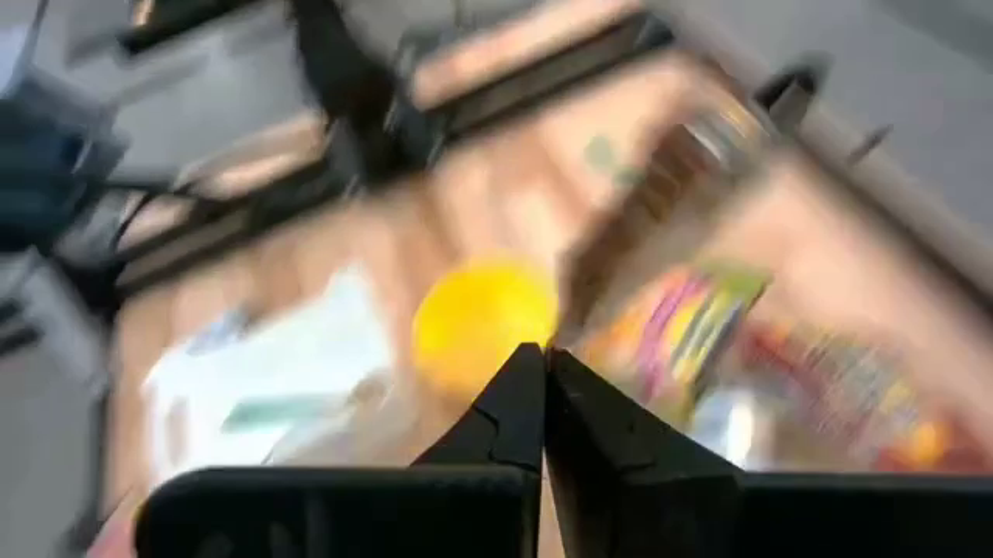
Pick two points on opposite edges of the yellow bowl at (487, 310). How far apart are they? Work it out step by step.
True size ≈ 12.9 cm
Opposite edges: (417, 368), (542, 274)
Size in the image = sqrt((542 - 417)^2 + (368 - 274)^2) = 156 px
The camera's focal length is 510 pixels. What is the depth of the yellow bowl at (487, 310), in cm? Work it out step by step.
Depth = focal length * true size / size in the image = 510 * 12.9 / 156 = 42.2 cm
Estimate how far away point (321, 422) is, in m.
0.357
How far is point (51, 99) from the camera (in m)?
1.257
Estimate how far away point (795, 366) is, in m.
0.342
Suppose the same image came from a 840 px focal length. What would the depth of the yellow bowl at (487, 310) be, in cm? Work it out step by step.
Depth = focal length * true size / size in the image = 840 * 12.9 / 156 = 69.5 cm
